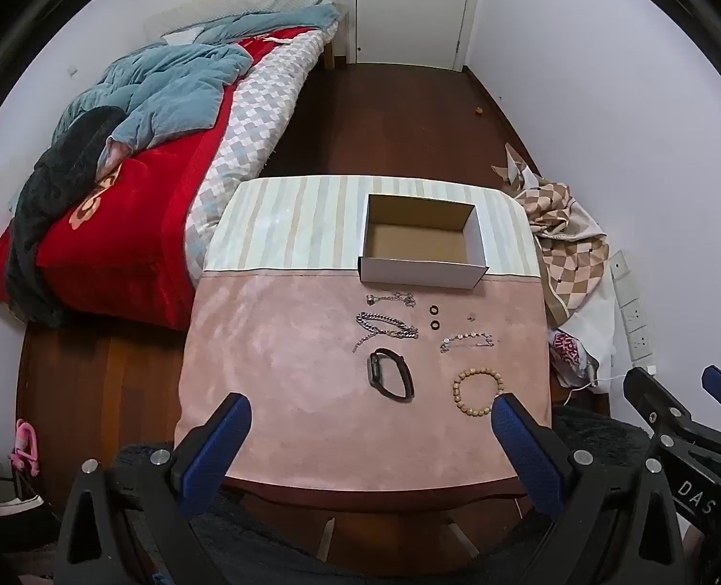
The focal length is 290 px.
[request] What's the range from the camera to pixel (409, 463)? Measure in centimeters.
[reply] Around 33.1 cm.
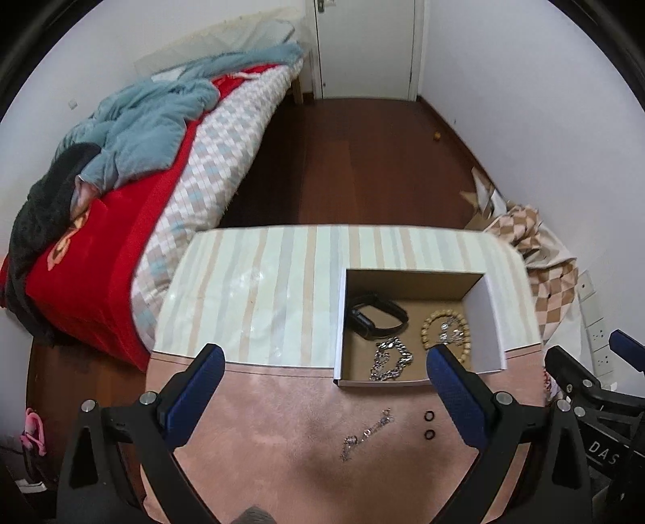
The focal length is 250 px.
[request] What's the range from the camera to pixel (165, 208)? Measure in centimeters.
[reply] Around 40.5 cm.
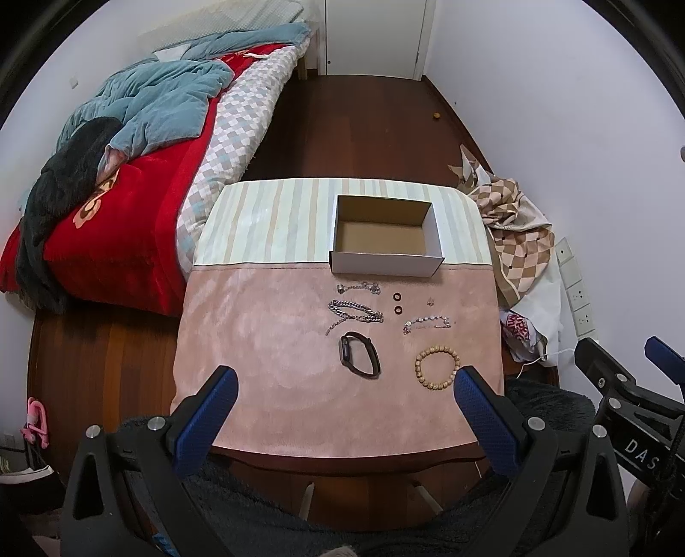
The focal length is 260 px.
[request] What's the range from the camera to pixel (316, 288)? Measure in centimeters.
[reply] Around 43.9 cm.
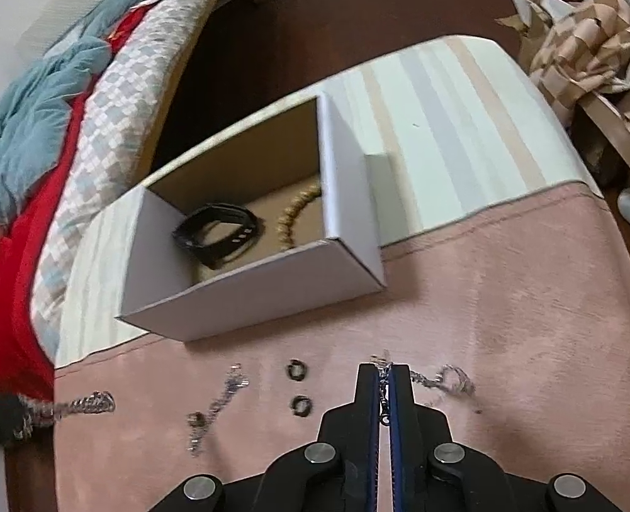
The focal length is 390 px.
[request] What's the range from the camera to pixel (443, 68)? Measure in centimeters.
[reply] Around 29.2 cm.
